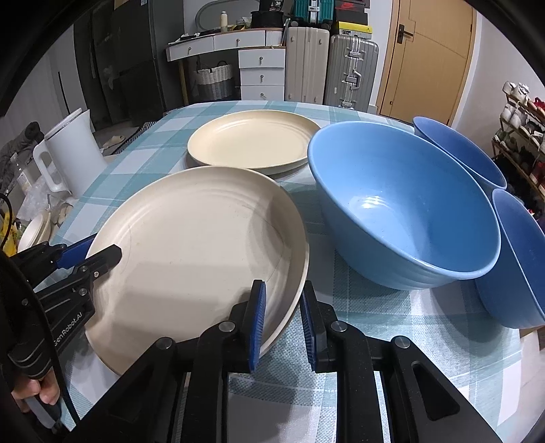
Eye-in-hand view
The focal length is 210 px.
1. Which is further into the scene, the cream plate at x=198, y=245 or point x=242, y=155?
Point x=242, y=155
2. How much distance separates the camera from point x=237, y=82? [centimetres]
154.7 centimetres
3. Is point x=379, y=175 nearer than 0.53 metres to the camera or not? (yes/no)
Yes
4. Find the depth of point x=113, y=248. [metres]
0.148 metres
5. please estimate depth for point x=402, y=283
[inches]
4.6 inches
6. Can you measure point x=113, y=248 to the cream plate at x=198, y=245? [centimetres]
8.7 centimetres
